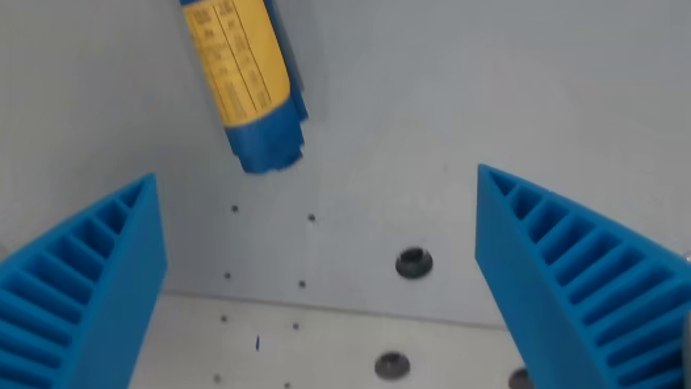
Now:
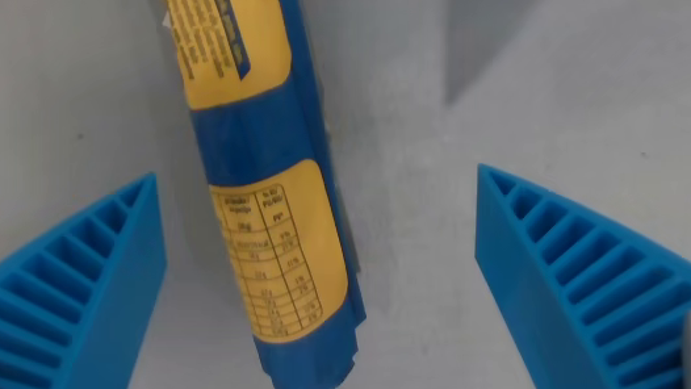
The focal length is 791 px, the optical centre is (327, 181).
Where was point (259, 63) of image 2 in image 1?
out of view
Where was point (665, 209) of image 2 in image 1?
[525, 21]
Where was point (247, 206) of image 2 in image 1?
[209, 16]
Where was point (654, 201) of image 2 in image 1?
[516, 15]
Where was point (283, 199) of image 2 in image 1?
[233, 10]
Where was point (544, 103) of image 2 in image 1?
out of view
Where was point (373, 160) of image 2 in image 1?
out of view
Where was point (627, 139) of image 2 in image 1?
out of view
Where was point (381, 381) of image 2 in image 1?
[330, 182]
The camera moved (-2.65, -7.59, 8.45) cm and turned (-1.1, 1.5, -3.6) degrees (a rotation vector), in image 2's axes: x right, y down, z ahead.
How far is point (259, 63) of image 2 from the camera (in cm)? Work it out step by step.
Match in image 1: out of view, so can't triangulate
Depth ≈ 19.3 cm
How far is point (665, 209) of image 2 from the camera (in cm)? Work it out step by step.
Match in image 1: (525, 21)
Lens distortion: small
With the camera's turn undone = (525, 21) rotated by (1.1, -1.5, 3.6) degrees = (514, 18)
Disparity in y = 18 - 209 = -191 px
Pixels from centre = 18 - 181 = -163 px
Depth = (focal length · move down - pixels from centre · move ahead) / disparity = (791 · (-7.59) - (-163) · 8.45) / (-191) = (-6003.69 - (-1377.35)) / (-191) = -4626.34 / (-191) = 24.2 cm
